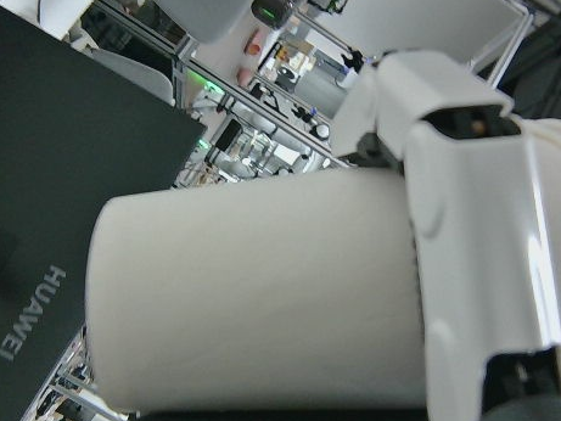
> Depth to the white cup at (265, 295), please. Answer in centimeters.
11.0
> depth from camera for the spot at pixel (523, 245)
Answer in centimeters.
8.5
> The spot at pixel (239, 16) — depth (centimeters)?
193.9
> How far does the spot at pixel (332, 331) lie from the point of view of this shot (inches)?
4.2
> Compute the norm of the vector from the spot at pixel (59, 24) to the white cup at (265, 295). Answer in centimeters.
114.2
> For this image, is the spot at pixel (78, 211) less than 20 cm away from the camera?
No.
